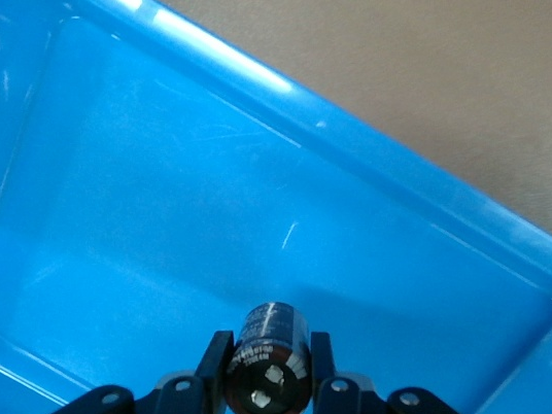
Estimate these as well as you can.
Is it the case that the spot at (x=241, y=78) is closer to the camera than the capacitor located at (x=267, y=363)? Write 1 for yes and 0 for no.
0
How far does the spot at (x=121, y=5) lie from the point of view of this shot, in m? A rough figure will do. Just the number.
0.16
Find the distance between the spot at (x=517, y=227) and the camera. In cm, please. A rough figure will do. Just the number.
16
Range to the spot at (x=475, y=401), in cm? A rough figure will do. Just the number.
21
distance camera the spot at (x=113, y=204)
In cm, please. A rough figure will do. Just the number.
22
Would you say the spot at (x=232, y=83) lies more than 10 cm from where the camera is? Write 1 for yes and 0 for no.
1
